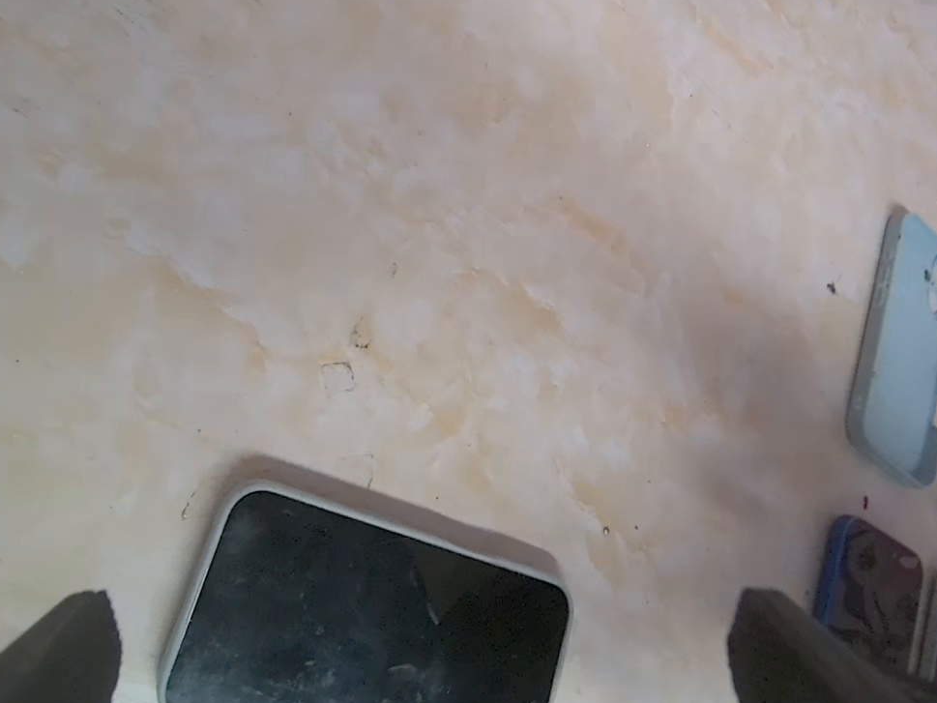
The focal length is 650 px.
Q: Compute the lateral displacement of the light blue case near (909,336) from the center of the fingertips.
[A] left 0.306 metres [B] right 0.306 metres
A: [B]
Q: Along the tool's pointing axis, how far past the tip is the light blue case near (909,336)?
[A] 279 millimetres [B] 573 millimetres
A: [A]
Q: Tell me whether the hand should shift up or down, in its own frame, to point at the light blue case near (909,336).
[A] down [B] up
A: [A]
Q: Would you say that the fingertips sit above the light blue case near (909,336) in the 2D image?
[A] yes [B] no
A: [B]
